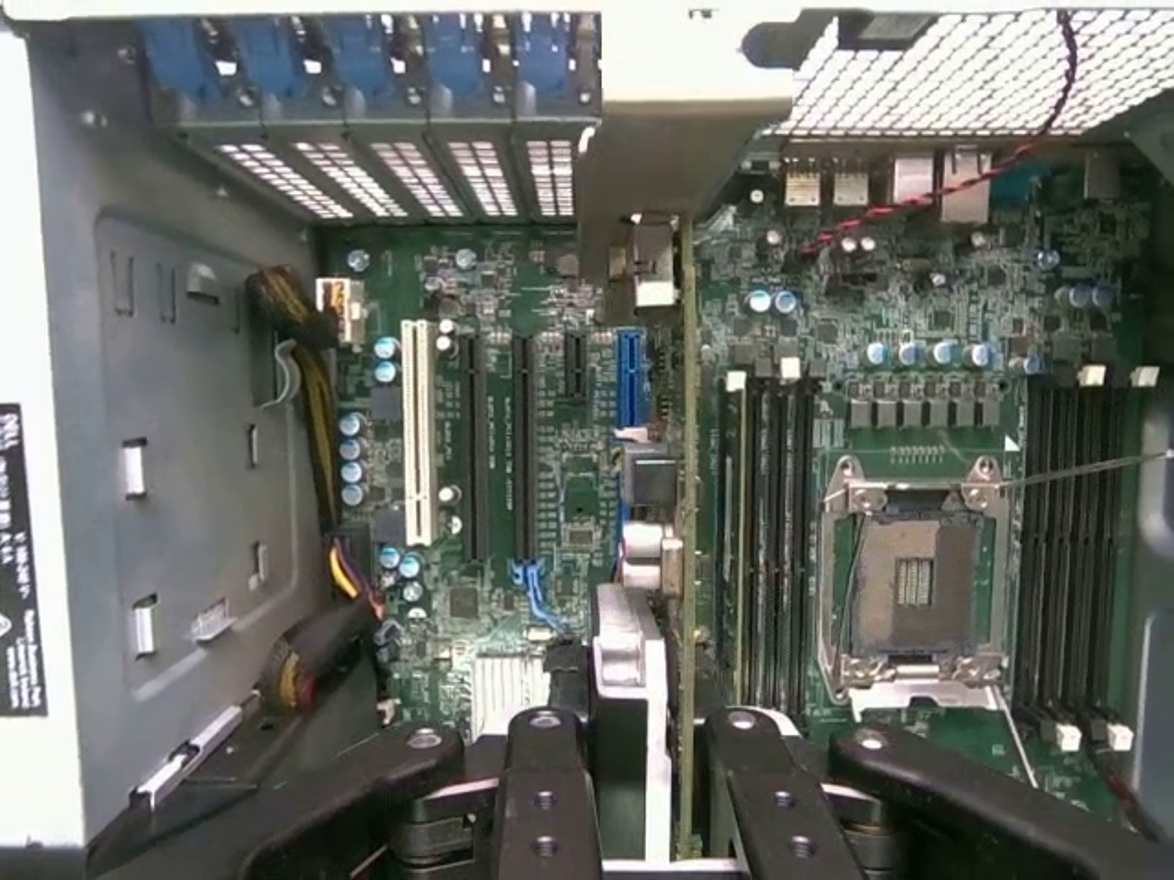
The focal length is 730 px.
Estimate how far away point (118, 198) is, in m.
0.162
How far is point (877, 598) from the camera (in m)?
0.292
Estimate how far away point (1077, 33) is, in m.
0.173
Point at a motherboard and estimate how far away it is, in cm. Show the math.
Location: (910, 541)
Endpoints: (340, 440), (1134, 493)
Span in the image = √((1134 - 340)² + (493 - 440)²) = 796 px
True span ≈ 32.0 cm
Distance from the camera = focal length × true span / span in the image = 730 × 32.0 / 796 = 29.3 cm
